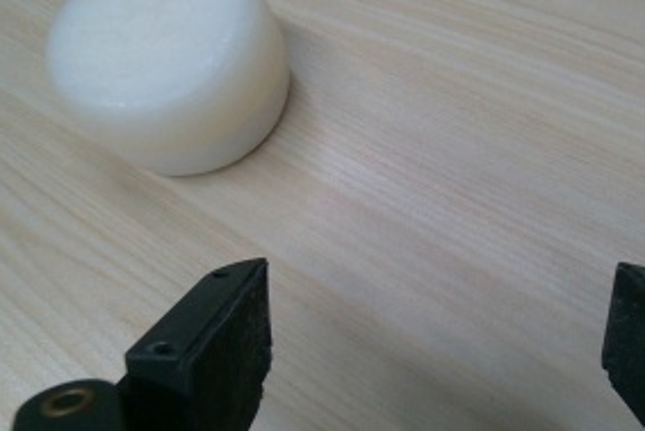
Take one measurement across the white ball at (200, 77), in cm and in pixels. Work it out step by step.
Physical size ≈ 6.5 cm
Edges: (51, 77), (288, 77)
Size in the image = 288 − 51 = 237 px
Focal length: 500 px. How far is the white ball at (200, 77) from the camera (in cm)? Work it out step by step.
Distance from the camera = focal length × physical size ÷ size in the image = 500 × 6.5 ÷ 237 = 13.7 cm
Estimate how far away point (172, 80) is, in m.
0.131
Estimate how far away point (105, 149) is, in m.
0.167
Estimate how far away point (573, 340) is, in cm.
12.9
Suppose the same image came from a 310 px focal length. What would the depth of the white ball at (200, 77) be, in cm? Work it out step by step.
Distance from the camera = focal length × physical size ÷ size in the image = 310 × 6.5 ÷ 237 = 8.5 cm
